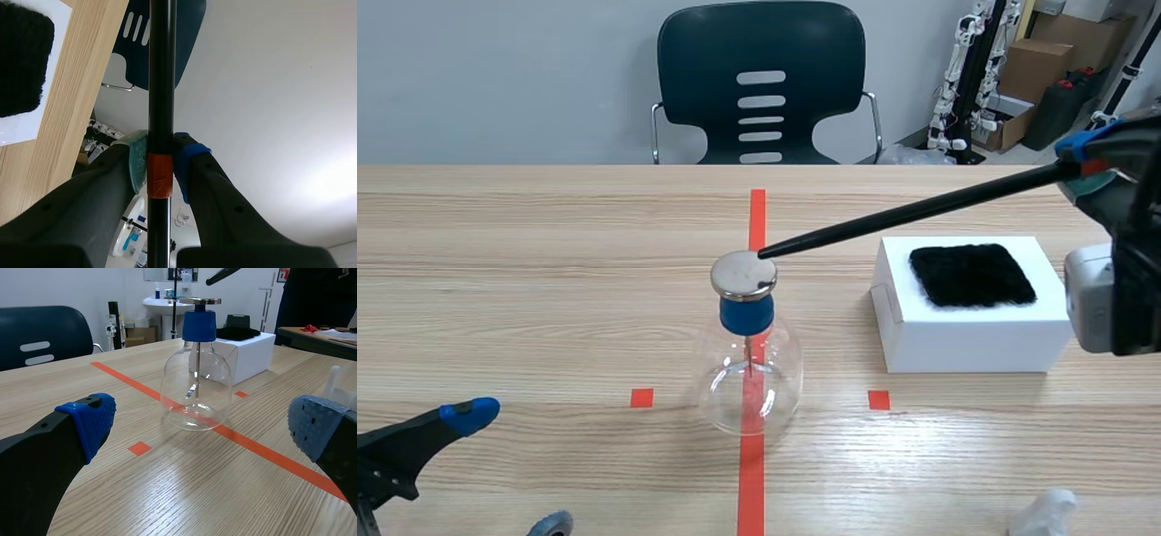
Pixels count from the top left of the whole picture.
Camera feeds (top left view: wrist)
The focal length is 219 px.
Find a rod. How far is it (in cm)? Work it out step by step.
Location: (160, 84)
Endpoints: (148, 133), (172, 134)
Span in pixels = sqrt((172 - 148)**2 + (134 - 133)**2) = 24 px
True span ~ 1.2 cm
Depth = focal length * true span / span in pixels = 219 * 1.2 / 24 = 11.0 cm
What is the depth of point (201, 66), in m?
1.221
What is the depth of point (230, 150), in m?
1.564
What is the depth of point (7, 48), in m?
0.169
